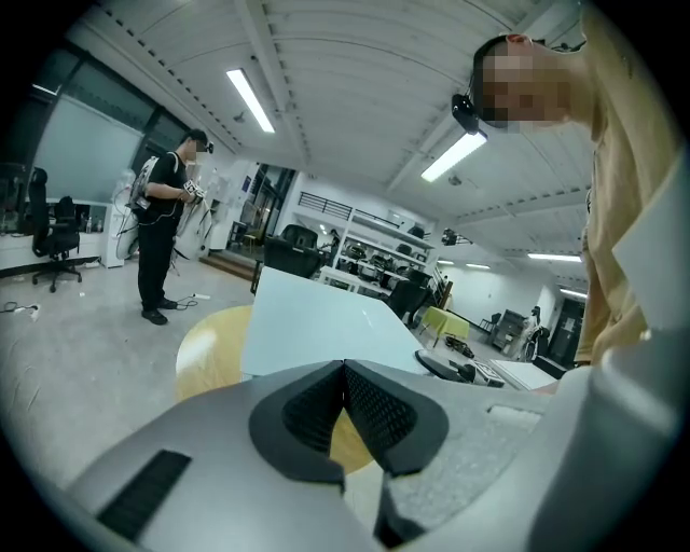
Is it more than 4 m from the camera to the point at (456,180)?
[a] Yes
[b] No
[b]

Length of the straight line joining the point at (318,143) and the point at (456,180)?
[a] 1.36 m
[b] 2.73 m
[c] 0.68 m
[b]

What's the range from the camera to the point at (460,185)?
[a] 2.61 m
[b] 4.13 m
[a]

